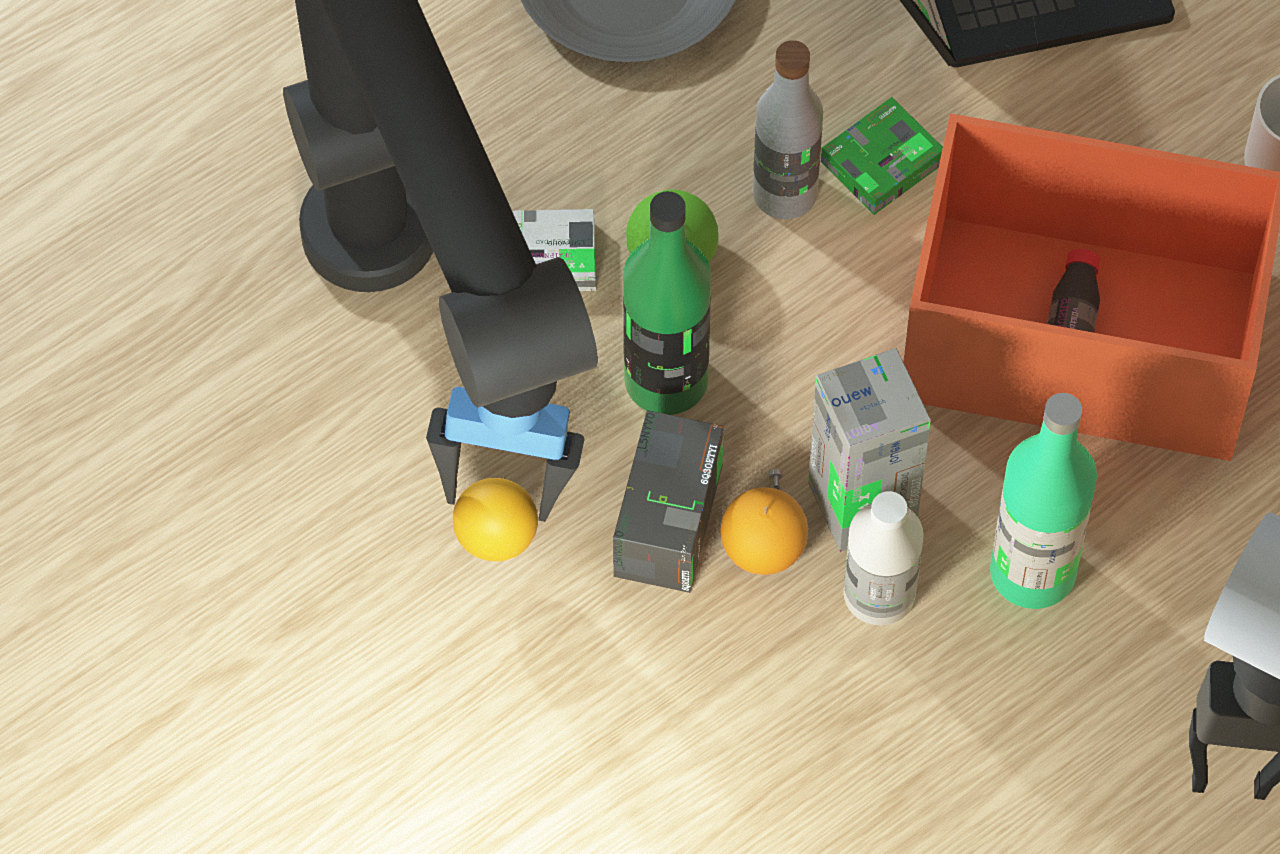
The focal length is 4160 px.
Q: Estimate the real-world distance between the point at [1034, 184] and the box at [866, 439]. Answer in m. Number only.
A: 0.37
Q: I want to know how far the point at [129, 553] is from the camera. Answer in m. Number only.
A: 3.66
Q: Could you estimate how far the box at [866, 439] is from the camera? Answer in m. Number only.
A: 3.48
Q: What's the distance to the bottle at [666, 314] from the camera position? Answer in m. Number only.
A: 3.56
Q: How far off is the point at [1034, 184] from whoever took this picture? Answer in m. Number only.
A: 3.73
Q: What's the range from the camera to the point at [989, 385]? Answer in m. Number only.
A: 3.67
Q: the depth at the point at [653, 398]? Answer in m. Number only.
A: 3.69
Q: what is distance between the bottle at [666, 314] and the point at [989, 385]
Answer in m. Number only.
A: 0.31
